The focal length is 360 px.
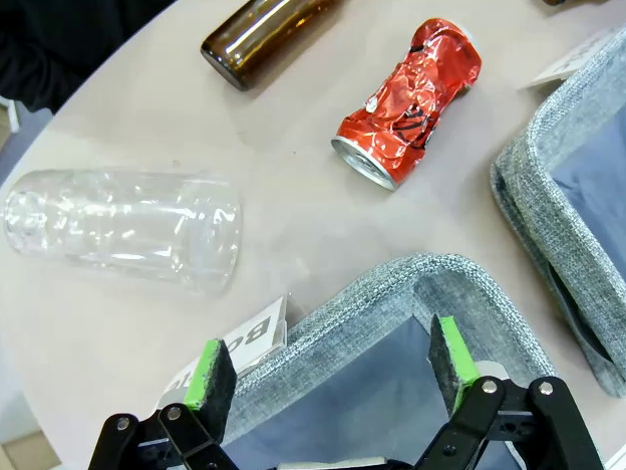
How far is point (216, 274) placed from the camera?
0.870ft

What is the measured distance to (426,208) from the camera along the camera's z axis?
0.25m

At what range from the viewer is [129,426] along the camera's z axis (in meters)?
0.08

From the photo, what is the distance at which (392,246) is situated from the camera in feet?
0.81

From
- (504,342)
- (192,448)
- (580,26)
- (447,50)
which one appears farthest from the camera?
(580,26)

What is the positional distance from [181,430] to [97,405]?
27.2 centimetres

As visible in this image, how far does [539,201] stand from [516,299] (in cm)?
9.4

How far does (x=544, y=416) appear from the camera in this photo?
0.07 meters

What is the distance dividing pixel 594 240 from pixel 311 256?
7.13 inches

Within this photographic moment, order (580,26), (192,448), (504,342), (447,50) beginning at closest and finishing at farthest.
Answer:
(192,448)
(504,342)
(447,50)
(580,26)

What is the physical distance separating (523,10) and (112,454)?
15.76 inches

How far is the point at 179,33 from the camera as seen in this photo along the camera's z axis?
0.30 meters

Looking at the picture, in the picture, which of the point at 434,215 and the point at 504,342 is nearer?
the point at 504,342

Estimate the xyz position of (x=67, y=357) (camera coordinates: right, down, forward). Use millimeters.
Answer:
(-237, 117, 281)

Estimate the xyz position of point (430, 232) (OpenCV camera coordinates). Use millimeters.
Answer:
(82, -2, 245)

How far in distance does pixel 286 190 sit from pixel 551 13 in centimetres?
30.2

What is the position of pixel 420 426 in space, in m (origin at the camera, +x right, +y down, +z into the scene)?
(0.077, 0.135, 0.226)

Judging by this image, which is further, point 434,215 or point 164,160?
point 164,160

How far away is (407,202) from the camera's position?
0.25 metres

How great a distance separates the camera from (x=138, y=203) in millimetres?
282

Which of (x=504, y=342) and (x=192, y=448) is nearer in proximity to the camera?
(x=192, y=448)

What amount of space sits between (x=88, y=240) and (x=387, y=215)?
25.9 centimetres

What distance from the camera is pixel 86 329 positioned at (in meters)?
0.28
